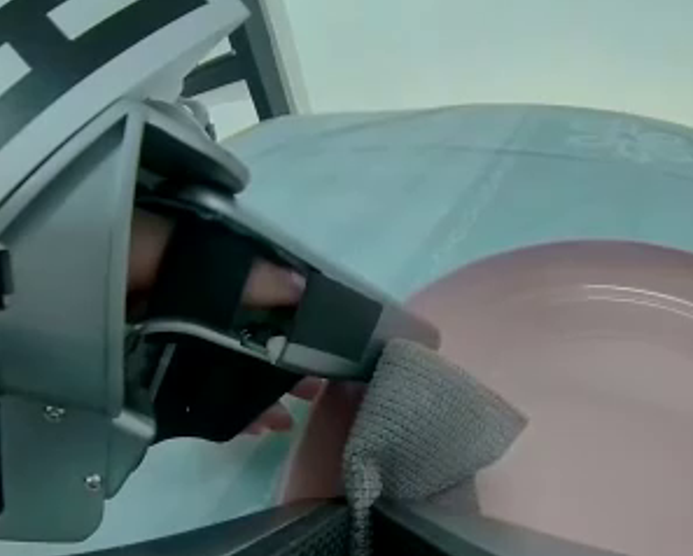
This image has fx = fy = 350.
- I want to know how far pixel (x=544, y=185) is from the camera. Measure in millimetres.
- 283 millimetres.
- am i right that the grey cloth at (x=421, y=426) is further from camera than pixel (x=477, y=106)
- No.
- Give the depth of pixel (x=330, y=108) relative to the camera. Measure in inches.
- 44.2 inches.
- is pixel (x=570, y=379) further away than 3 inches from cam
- Yes.
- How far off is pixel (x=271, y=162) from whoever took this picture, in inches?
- 19.5 inches.
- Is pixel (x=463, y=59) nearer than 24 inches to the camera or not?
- No.
